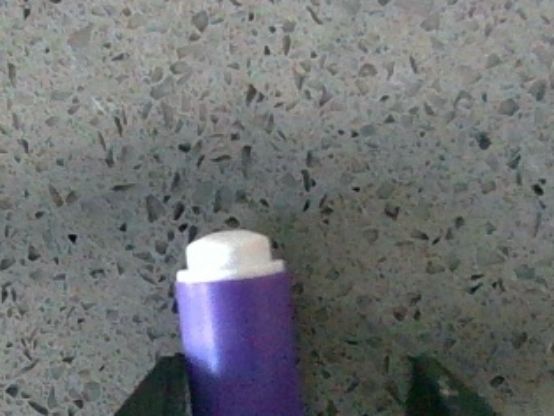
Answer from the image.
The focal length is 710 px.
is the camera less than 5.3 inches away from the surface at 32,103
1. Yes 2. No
1

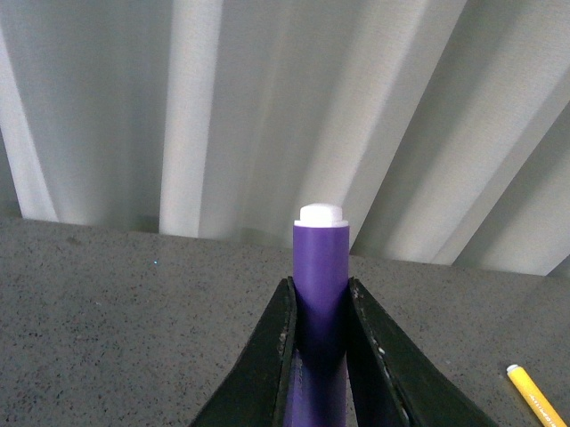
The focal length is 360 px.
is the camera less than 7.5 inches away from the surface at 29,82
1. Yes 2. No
2

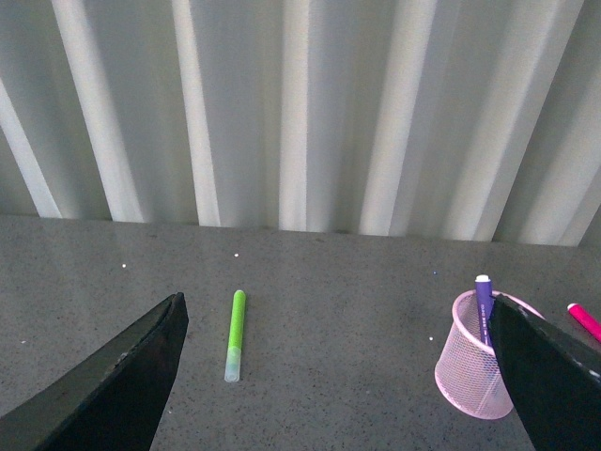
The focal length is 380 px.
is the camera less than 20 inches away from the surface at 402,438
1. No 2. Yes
2

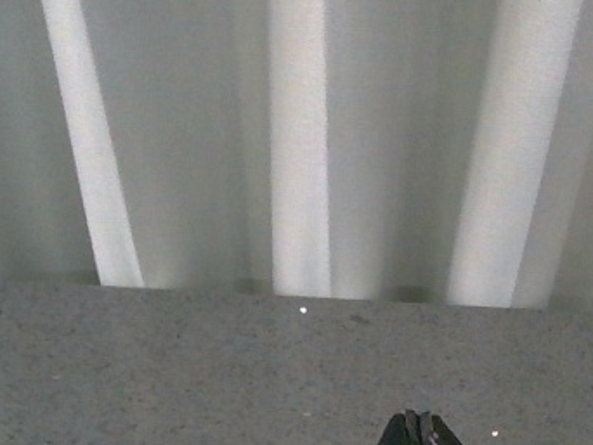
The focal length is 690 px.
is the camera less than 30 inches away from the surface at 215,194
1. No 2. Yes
2

